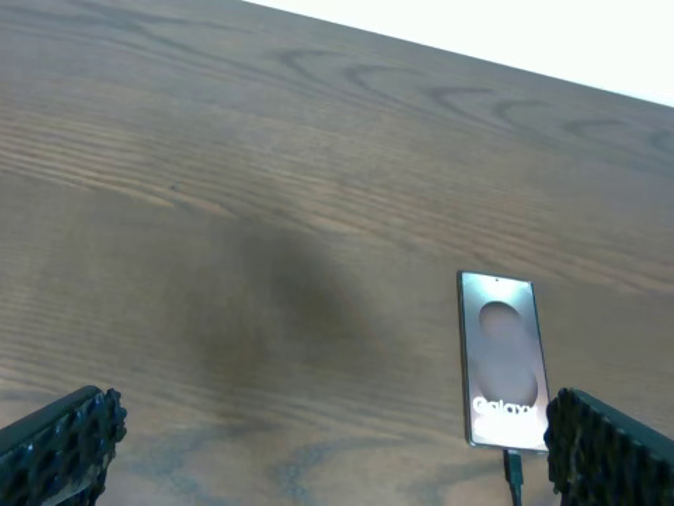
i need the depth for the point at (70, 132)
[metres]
0.443 m
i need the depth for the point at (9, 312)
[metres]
0.348 m
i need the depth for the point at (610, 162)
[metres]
0.593 m
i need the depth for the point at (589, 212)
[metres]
0.536 m
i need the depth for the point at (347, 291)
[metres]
0.418 m
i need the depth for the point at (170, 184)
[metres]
0.437 m
